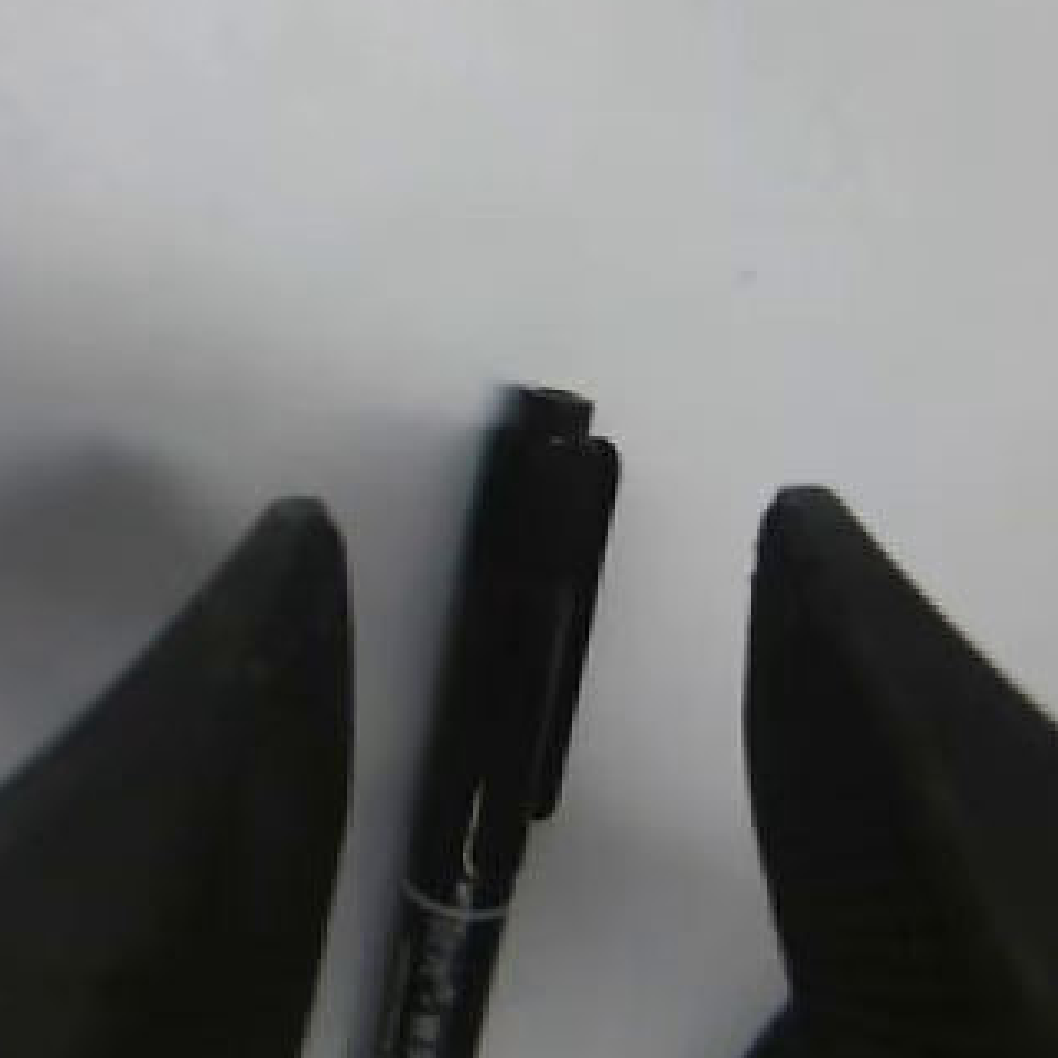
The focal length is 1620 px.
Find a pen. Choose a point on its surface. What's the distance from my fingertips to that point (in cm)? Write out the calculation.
Where the fingertips would meet: pixel (563, 629), depth ≈ 12.1 cm
Pen: pixel (500, 752), depth ≈ 15.3 cm
Forward = object depth - fingertip depth = 15.3 - 12.1 = 3.2 cm
Right of the fingertips ≈ -0.6 cm
Down from the fingertips ≈ 1.8 cm
Distance = √(forward² + right² + down²) = √(3.2² + (-0.6)² + 1.8²) = 3.7 cm
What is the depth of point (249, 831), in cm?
8.7
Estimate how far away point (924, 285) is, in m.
0.173
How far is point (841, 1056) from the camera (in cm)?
9.9
